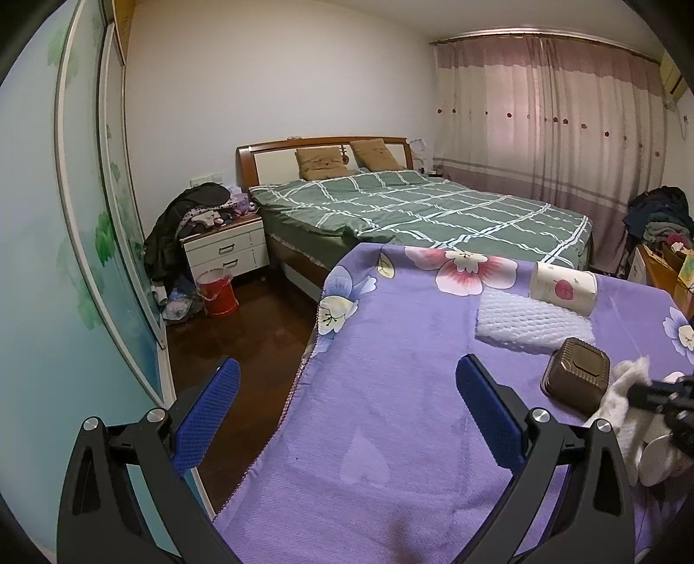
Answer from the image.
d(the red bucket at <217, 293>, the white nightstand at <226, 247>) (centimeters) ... 34
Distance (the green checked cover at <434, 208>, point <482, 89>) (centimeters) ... 230
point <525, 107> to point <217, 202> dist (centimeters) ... 318
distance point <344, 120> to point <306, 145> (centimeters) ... 54
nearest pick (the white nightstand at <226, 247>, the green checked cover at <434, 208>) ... green checked cover
